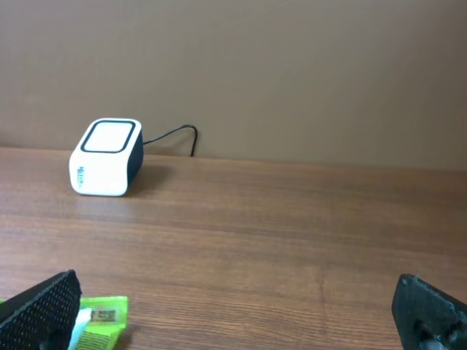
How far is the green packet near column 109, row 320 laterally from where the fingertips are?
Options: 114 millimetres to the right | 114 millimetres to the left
114 millimetres to the left
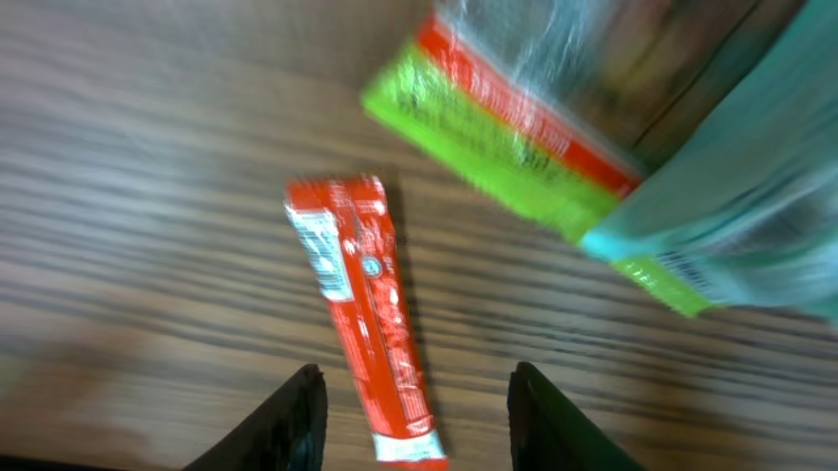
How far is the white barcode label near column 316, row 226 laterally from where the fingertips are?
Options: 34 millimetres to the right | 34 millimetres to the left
34 millimetres to the left
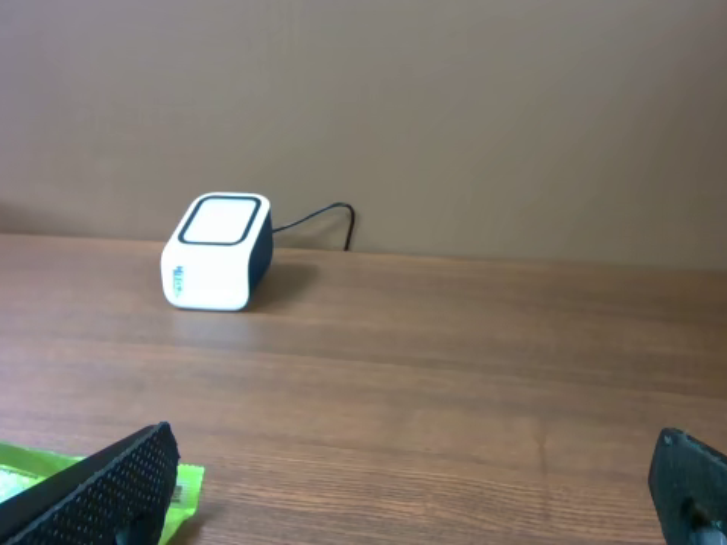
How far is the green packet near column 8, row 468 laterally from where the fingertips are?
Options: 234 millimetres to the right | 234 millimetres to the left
234 millimetres to the left
